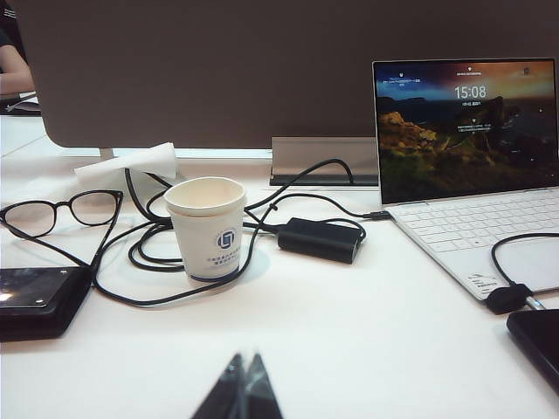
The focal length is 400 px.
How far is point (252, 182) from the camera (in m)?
0.656
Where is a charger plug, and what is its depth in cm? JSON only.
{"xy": [507, 298], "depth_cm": 36.0}
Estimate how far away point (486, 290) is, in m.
0.384
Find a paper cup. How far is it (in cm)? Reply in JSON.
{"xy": [206, 228], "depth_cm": 35.5}
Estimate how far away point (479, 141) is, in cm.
58.0
